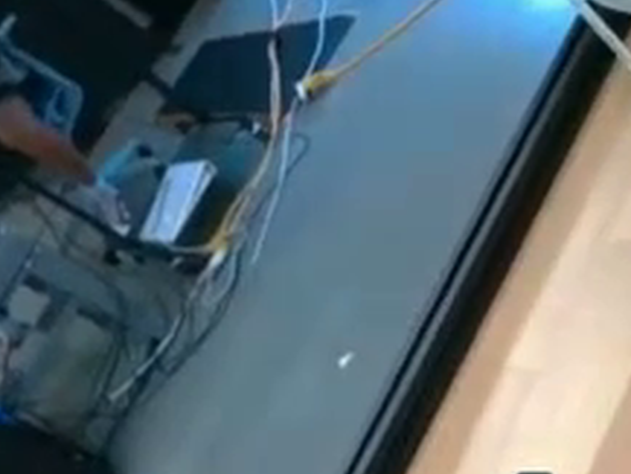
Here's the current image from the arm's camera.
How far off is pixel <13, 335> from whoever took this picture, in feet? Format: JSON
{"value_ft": 10.0}
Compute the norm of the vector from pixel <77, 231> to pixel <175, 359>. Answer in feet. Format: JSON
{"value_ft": 2.3}
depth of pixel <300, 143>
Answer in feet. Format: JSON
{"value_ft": 10.8}
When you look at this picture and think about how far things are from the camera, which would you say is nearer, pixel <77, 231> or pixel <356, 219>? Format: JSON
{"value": "pixel <356, 219>"}
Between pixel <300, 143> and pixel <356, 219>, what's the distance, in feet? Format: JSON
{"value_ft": 2.2}
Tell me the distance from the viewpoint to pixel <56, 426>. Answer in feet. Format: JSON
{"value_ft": 9.7}
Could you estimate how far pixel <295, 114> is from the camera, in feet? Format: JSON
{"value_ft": 11.4}
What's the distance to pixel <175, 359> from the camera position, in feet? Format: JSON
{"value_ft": 10.1}
